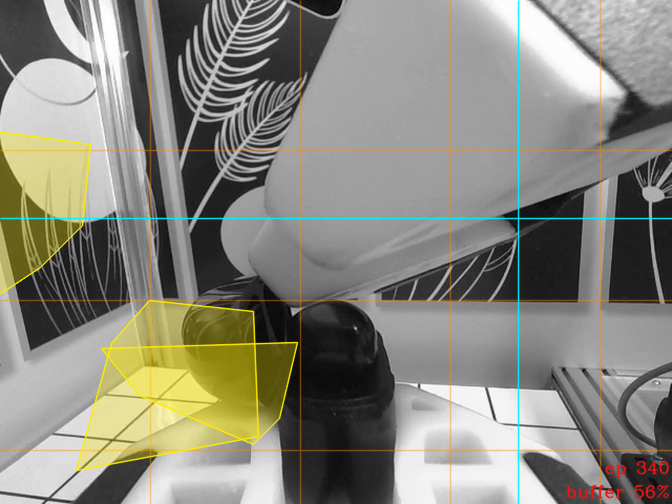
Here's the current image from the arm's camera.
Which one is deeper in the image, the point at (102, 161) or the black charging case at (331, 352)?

the point at (102, 161)

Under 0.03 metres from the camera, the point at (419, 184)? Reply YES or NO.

NO

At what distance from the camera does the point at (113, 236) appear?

approx. 0.741 metres

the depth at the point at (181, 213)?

approx. 0.761 metres

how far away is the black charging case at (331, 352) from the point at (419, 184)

approx. 0.032 metres

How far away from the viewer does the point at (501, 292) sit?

approx. 0.667 metres

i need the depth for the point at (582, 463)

approx. 0.462 metres

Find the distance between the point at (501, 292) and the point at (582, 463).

approx. 0.269 metres

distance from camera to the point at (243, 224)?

approx. 0.741 metres

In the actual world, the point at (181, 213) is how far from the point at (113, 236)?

approx. 0.124 metres

